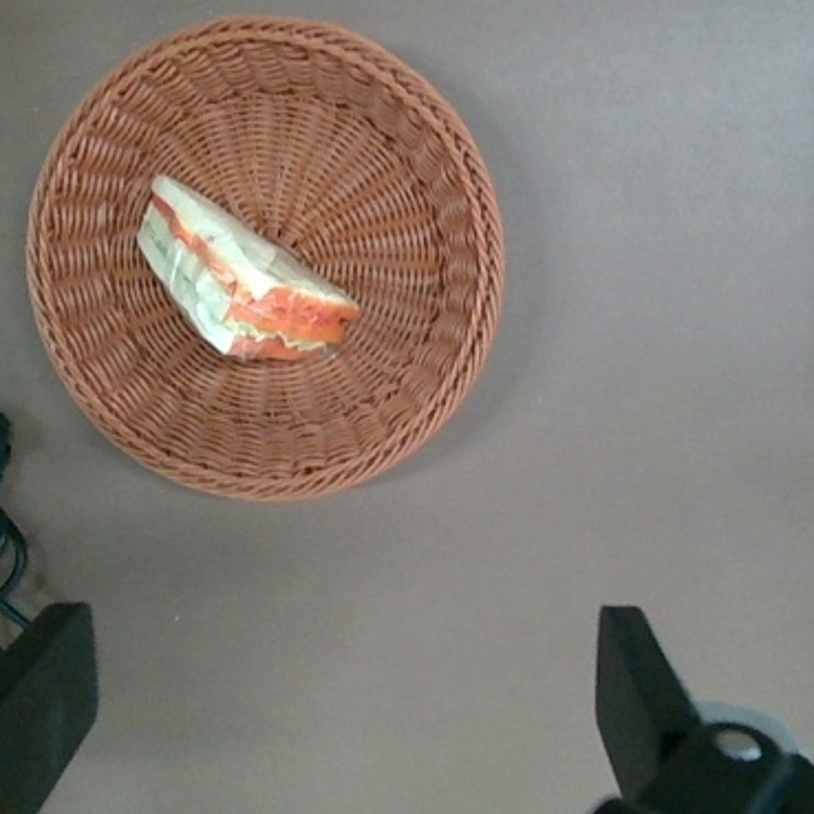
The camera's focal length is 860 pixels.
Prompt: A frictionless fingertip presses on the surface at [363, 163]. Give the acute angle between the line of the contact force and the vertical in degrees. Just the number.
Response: 2

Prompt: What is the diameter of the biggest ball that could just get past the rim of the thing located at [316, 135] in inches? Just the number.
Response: 11

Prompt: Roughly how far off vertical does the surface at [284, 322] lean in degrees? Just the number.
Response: 24

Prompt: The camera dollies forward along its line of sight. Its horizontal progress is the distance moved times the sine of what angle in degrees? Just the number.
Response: 12

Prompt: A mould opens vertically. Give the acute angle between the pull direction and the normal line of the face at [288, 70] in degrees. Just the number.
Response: 59

